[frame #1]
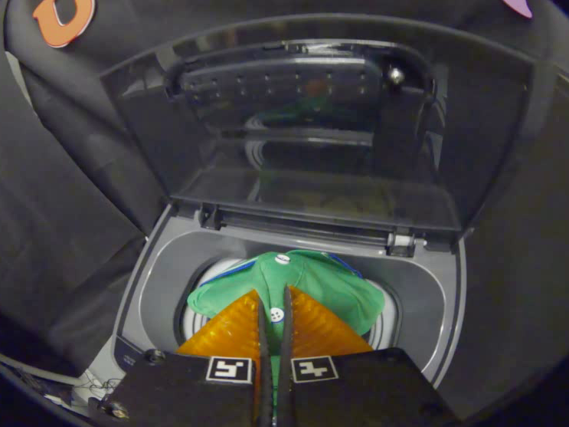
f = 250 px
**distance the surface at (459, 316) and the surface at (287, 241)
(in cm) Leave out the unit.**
20.1

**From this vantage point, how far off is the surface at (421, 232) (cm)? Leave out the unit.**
22.3

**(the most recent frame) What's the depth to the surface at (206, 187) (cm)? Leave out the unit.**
26.6

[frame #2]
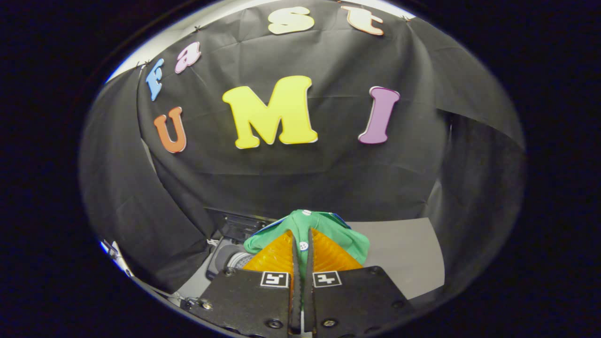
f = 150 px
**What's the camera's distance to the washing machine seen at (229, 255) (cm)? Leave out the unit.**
50.9

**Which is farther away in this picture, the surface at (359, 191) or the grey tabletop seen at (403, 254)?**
surface at (359, 191)

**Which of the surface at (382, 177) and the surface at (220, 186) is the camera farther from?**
surface at (220, 186)

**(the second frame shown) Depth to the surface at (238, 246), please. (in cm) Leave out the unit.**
52.3

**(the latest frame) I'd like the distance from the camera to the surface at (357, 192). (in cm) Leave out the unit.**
72.7

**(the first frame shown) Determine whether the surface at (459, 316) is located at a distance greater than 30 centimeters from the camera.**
No.

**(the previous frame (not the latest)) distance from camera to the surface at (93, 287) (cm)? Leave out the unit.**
82.5

